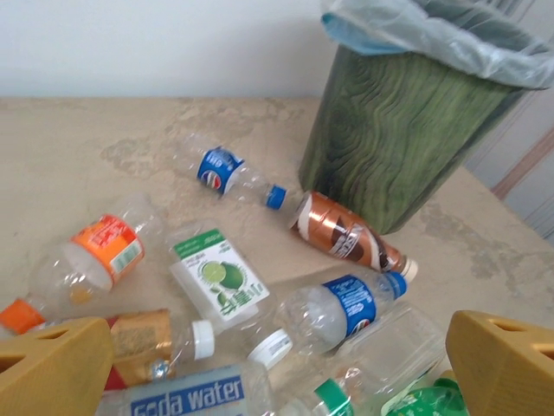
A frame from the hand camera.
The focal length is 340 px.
Without touching the camera, which way should the dark green bin at (389,130) be moved sideways so that it's centred horizontally in the frame?
Left
Keeping the lime-labelled bottle at (216,277) where it is, which way must the dark green bin at (389,130) be moved to reach it, right or left?
Left
To land on the lime-labelled bottle at (216,277), should the dark green bin at (389,130) move up or down on screen?
Down
